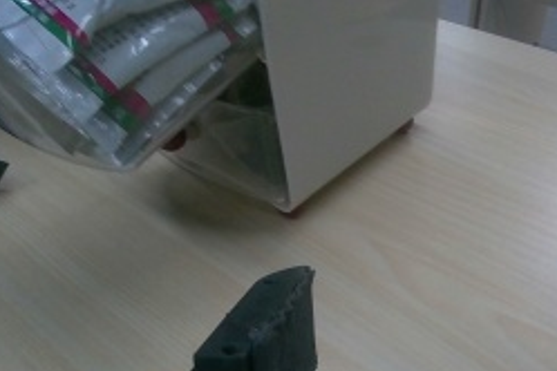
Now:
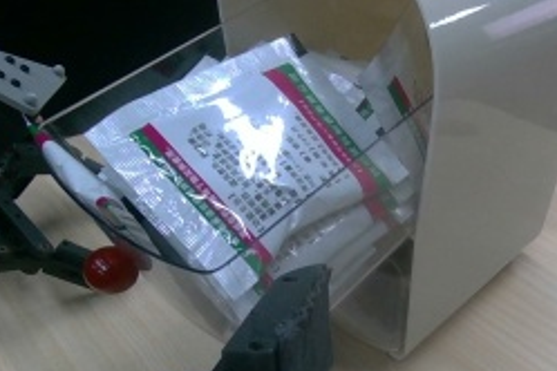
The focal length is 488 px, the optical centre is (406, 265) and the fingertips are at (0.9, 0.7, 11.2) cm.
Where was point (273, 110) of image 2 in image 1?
out of view
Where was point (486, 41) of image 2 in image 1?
out of view
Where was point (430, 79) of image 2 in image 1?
out of view
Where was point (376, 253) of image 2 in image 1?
[222, 71]
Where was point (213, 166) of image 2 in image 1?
out of view
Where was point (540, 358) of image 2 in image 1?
[449, 214]
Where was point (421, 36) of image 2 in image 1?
out of view
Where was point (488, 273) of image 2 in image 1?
[376, 134]
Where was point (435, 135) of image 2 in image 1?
out of view
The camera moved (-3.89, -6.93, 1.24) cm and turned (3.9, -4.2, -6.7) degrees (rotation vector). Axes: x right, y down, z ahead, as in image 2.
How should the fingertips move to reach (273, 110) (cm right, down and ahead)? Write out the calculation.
Match in image 1: out of view, so can't triangulate
Depth ≈ 16.6 cm
Right of the camera = (x - centre x) * depth / focal length = (273 - 406) * 16.6 / 488 = -4.5 cm
Down from the camera = (y - centre y) * depth / focal length = (110 - 265) * 16.6 / 488 = -5.3 cm
Offset = (right, down, depth) - fingertips = (-4.5, -5.3, 16.6) - (0.9, 0.7, 11.2) = (-5.4, -6.0, 5.4) cm
Between the fingers? no
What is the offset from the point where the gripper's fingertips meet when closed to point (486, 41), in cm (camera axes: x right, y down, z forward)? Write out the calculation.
Match in image 1: out of view, so can't triangulate
Depth ≈ 17.5 cm
Right of the camera = (x - centre x) * depth / focal length = (486 - 406) * 17.5 / 488 = 2.9 cm
Down from the camera = (y - centre y) * depth / focal length = (41 - 265) * 17.5 / 488 = -8.0 cm
Offset = (right, down, depth) - fingertips = (2.9, -8.0, 17.5) - (0.9, 0.7, 11.2) = (2.0, -8.7, 6.3) cm
Between the fingers? no
